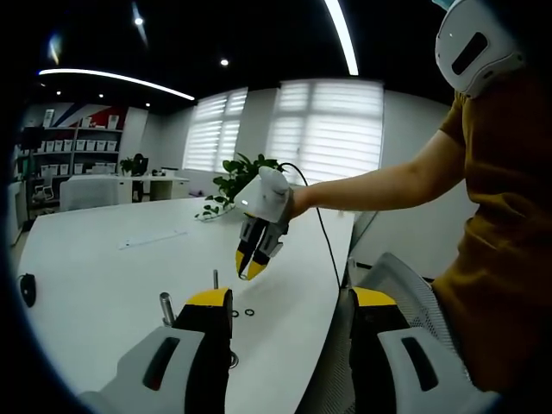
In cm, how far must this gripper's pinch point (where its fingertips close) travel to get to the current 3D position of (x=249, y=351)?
19.1

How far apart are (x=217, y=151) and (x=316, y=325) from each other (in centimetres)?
358.0

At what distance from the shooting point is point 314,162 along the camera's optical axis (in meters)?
2.505

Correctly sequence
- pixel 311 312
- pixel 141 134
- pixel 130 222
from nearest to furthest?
pixel 311 312 < pixel 130 222 < pixel 141 134

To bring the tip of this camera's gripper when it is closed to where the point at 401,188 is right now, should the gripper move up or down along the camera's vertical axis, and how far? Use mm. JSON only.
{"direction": "up", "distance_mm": 98}

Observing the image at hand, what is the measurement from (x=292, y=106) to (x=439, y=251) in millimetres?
3011

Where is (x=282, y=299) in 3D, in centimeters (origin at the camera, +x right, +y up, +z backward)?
(-0.5, -19.2, -36.6)

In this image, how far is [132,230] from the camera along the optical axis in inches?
20.11

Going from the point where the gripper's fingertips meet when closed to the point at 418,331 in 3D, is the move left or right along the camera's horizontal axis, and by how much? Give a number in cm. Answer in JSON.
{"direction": "right", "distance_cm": 5.4}

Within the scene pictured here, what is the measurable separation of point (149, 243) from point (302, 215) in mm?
1090

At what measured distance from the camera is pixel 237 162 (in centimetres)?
99.5

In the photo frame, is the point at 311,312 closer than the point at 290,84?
Yes

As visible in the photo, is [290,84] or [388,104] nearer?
[388,104]

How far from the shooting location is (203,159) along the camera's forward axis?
11.384ft

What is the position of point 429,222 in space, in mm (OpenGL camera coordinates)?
(1838, -146, -1787)

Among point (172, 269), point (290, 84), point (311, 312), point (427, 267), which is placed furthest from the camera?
point (290, 84)

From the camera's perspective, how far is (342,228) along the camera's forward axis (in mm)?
1152

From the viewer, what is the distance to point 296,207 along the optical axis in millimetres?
314

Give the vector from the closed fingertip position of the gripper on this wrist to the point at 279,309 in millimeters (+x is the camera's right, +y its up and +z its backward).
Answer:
(-14, -139, -217)

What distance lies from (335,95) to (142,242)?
111.89 inches

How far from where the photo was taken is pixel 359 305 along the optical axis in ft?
0.272

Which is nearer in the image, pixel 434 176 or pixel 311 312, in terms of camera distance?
pixel 434 176

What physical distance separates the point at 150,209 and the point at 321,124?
2.388 meters

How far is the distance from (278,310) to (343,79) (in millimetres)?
3013

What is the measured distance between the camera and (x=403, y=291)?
0.752 ft

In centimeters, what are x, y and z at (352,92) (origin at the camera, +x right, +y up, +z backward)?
(98.9, 174.2, -214.8)

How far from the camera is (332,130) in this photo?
7.722 feet
